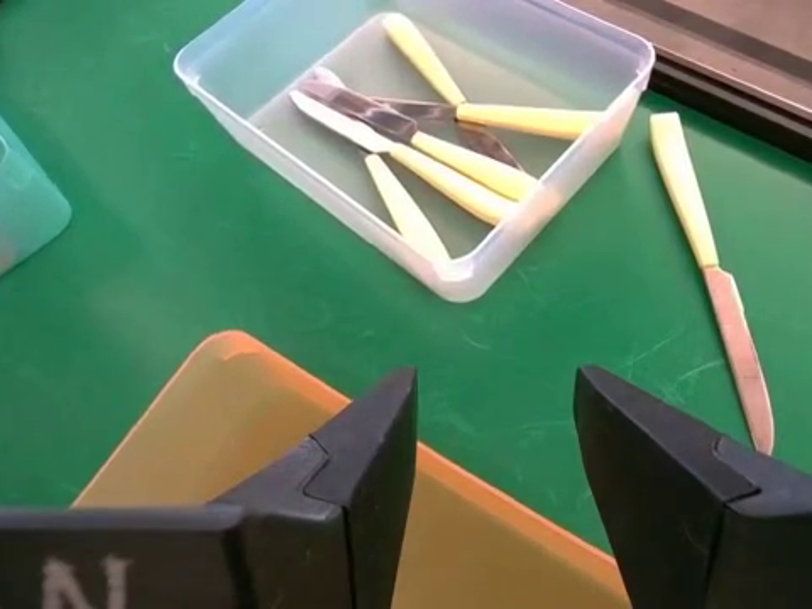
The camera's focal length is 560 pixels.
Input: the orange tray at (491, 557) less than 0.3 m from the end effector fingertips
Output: yes
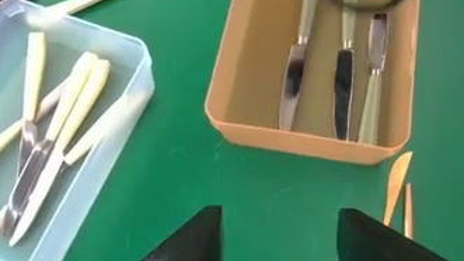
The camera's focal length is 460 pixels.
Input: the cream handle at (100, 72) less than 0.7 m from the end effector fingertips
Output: yes
